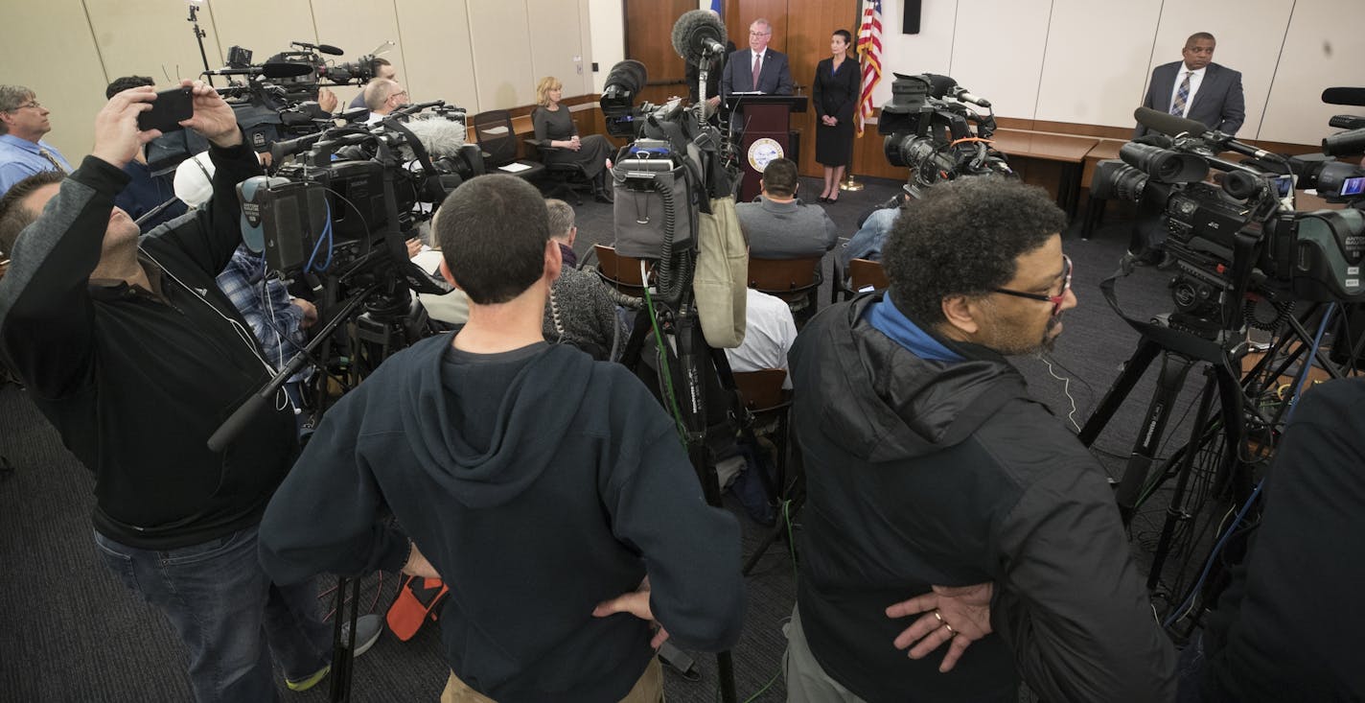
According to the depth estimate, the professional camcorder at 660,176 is 179 cm from the camera.
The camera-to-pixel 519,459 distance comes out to 106 cm.
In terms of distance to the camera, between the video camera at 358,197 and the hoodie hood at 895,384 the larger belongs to the video camera.
